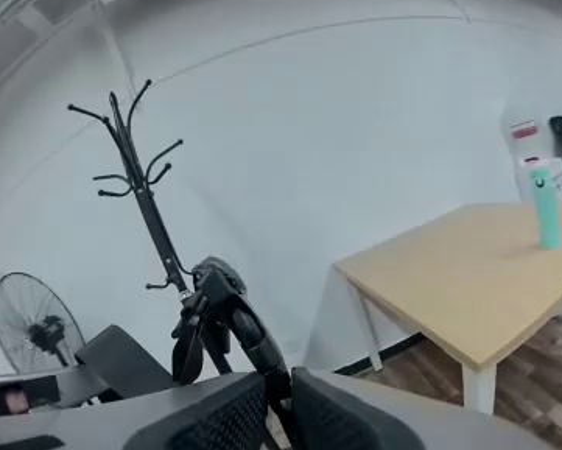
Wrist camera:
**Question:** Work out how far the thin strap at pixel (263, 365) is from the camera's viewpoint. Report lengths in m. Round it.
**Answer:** 0.1

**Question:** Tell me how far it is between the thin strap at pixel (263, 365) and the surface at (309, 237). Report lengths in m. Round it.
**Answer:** 1.2

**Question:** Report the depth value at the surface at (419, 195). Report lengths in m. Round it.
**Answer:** 1.4

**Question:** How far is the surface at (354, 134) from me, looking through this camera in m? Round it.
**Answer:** 1.4

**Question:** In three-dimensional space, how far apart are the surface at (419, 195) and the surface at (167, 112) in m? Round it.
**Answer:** 1.6

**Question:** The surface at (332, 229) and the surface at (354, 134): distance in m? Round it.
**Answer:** 0.6

